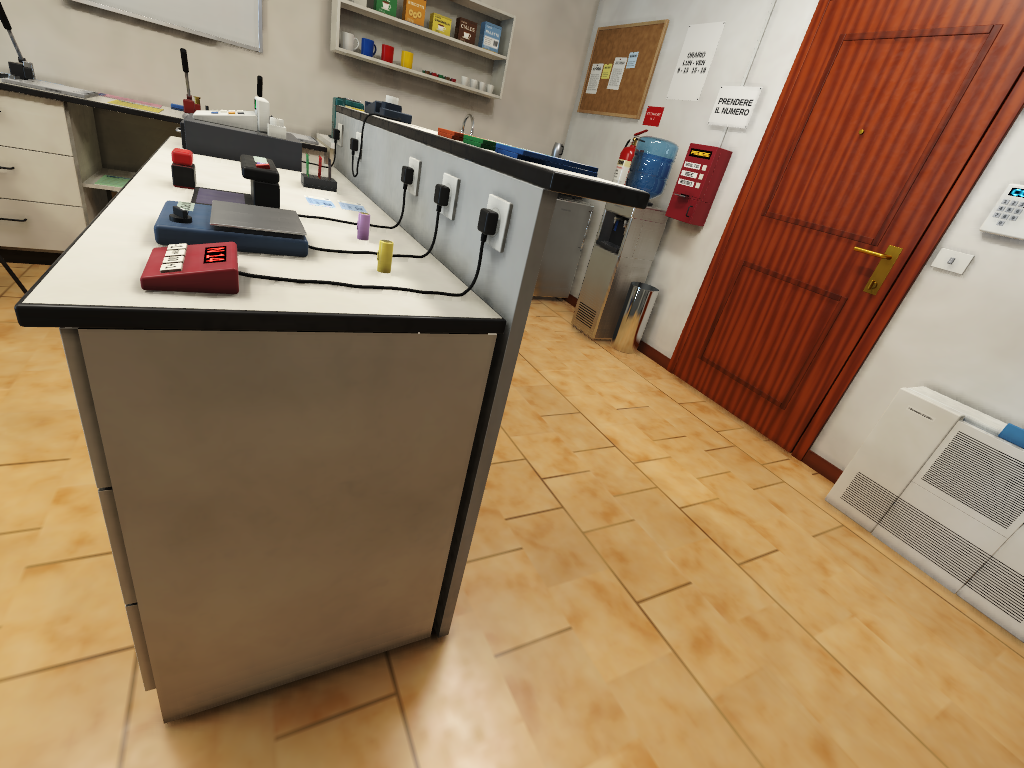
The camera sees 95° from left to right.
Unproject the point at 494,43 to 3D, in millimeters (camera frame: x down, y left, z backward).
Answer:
(-2489, 128, -3409)

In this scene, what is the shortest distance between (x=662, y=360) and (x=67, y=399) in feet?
10.29

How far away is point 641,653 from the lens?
129.3 centimetres

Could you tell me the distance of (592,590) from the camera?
4.747 feet

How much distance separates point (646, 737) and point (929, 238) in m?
2.26

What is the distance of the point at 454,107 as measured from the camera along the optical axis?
3639 mm

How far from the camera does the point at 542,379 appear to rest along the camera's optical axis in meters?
2.70

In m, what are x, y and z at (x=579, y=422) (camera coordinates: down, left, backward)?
(0.194, -0.341, -2.354)

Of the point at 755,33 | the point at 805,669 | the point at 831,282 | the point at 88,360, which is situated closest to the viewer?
the point at 88,360

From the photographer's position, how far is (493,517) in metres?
1.63

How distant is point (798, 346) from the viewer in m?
2.49

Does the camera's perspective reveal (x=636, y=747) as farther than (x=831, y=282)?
No

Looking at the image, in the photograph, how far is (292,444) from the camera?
746mm

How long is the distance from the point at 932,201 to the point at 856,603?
5.537ft

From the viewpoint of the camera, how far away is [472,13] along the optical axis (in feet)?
11.08

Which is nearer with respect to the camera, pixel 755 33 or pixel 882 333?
pixel 882 333

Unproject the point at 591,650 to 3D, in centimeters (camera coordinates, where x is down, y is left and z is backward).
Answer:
(72.5, -21.6, -126.8)

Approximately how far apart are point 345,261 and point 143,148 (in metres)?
3.08

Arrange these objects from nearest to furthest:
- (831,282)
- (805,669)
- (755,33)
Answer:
(805,669) → (831,282) → (755,33)

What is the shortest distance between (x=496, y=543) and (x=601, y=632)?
1.346ft

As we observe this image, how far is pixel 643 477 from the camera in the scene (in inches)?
80.71

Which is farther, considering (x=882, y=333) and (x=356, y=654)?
(x=882, y=333)

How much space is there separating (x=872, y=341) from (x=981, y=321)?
0.37 metres
